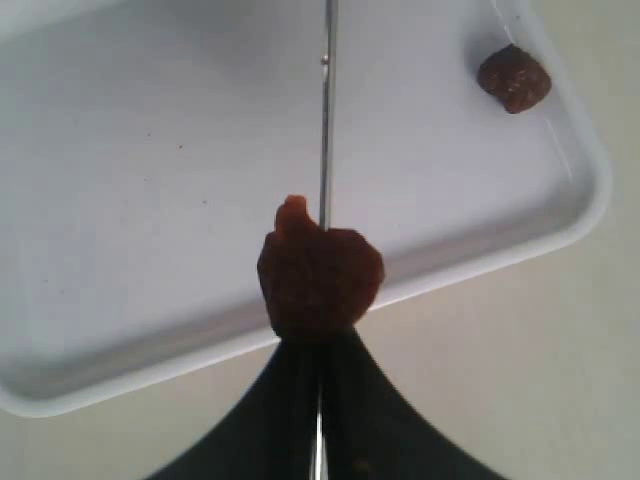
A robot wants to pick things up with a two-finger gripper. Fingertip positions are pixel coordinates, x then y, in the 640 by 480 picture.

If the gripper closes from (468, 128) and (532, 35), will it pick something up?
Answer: Yes

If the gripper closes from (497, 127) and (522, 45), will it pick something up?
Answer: Yes

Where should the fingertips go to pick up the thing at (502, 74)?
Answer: [[471, 117], [545, 57]]

